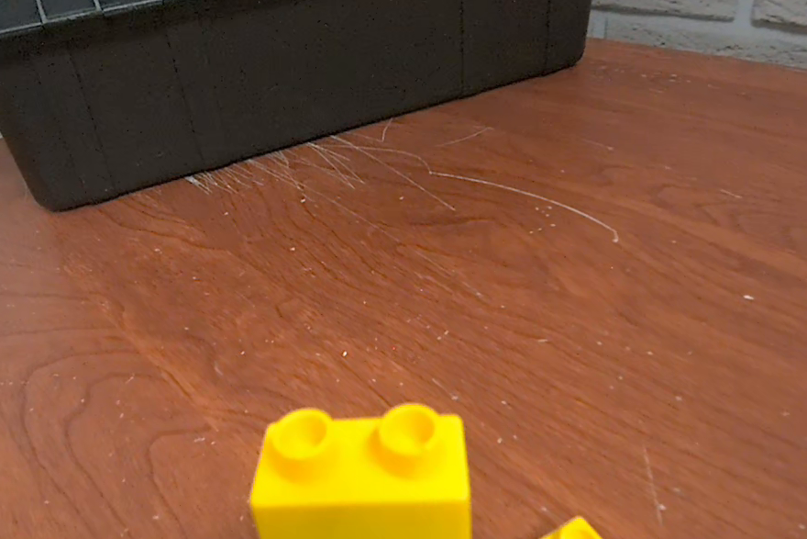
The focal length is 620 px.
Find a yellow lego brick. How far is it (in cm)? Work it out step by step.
Pixel: (363, 486)
Endpoints: (250, 498), (469, 494)
Size in pixels = sqrt((469 - 250)^2 + (498 - 494)^2) = 219 px
Physical size ≈ 2.9 cm
Distance = focal length * physical size / size in pixels = 620 * 2.9 / 219 = 8.2 cm
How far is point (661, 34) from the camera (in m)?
0.540
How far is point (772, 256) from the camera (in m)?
0.262
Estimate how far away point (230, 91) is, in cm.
36.7
